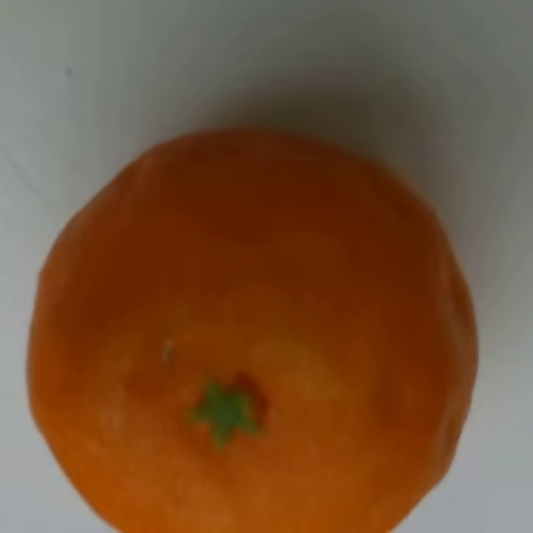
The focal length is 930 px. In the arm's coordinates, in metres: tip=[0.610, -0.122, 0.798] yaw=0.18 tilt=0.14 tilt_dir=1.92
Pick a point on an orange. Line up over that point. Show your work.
Orange: at (250, 333)
Going straight down, the gripper lands at: (268, 349)
Gap right in the picture: about -0.003 m
Gap up in the picture: about 0.003 m
Picture right, in the arm's axes = (cos(yaw), sin(yaw)) = (cos(0.18), sin(0.18)) = (0.984, 0.179)
Picture up, in the arm's axes = (-sin(yaw), cos(yaw)) = (-0.179, 0.984)
Move = gap right * picture right + gap up * picture up = -0.003 * (0.984, 0.179) + 0.003 * (-0.179, 0.984) = (-0.003, 0.002) m
New position = tip + move = (0.610, -0.122) + (-0.003, 0.002) = (0.607, -0.120) m
Distance to move = sqrt((-0.003)^2 + 0.002^2) = 0.004 m
Already lined up (within 0.02 m)? 0.004 < 0.02, so yes
